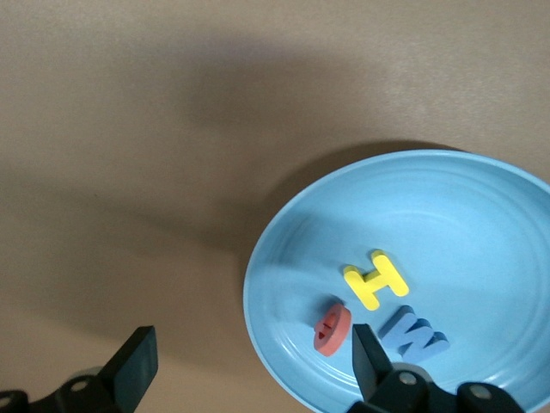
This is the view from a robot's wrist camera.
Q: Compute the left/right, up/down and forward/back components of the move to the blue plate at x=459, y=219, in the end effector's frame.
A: 11.5 cm to the right, 5.0 cm up, 2.9 cm forward
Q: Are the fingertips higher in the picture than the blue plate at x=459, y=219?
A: no
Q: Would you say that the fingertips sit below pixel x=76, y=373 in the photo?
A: no
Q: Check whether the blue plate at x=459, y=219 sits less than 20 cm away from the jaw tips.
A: yes
